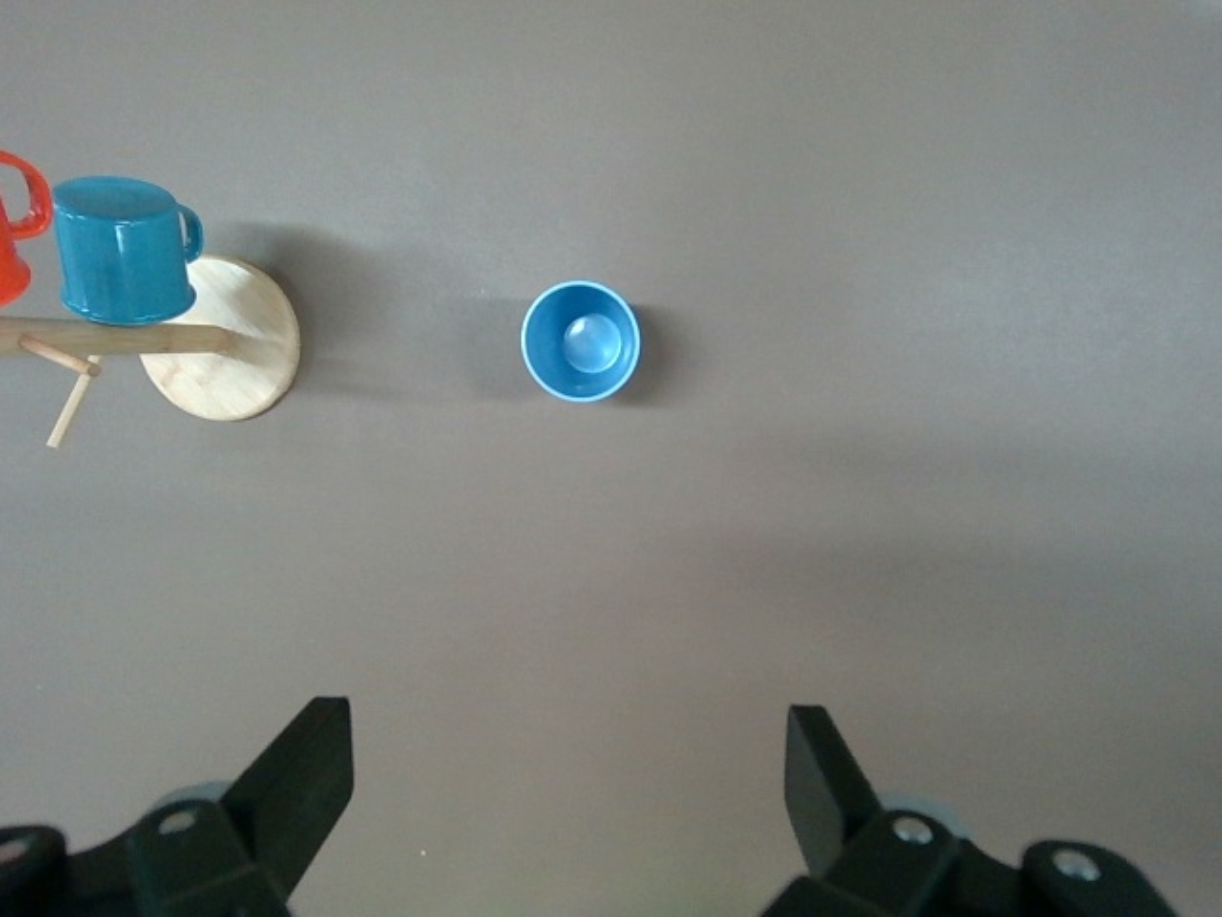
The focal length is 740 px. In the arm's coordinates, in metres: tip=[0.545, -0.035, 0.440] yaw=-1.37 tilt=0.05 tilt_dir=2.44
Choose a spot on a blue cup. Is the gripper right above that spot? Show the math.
Blue cup: at (128, 239)
Going straight down, the gripper lands at: (624, 479)
Error right in the image ≈ -0.288 m
Error up in the image ≈ 0.170 m
Image right, in the arm's axes = (cos(yaw), sin(yaw)) = (cos(-1.37), sin(-1.37)) = (0.199, -0.980)
Image up, in the arm's axes = (-sin(yaw), cos(yaw)) = (0.980, 0.199)
Move = error right × image right + error up × image up = -0.288 × (0.199, -0.980) + 0.170 × (0.980, 0.199) = (0.109, 0.316) m
New position = tip + move = (0.545, -0.035) + (0.109, 0.316) = (0.654, 0.281) m
Length of the move = √(0.109² + 0.316²) = 0.334 m
Lined up (within 0.02 m)? 0.334 ≥ 0.02, so no
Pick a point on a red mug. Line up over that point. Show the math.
Red mug: at (14, 272)
Going straight down, the gripper lands at: (624, 479)
Error right in the image ≈ -0.282 m
Error up in the image ≈ 0.138 m
Image right, in the arm's axes = (cos(yaw), sin(yaw)) = (cos(-1.37), sin(-1.37)) = (0.199, -0.980)
Image up, in the arm's axes = (-sin(yaw), cos(yaw)) = (0.980, 0.199)
Move = error right × image right + error up × image up = -0.282 × (0.199, -0.980) + 0.138 × (0.980, 0.199) = (0.079, 0.304) m
New position = tip + move = (0.545, -0.035) + (0.079, 0.304) = (0.624, 0.269) m
Length of the move = √(0.079² + 0.304²) = 0.314 m
Lined up to begin with (within 0.02 m)? 0.314 ≥ 0.02, so no
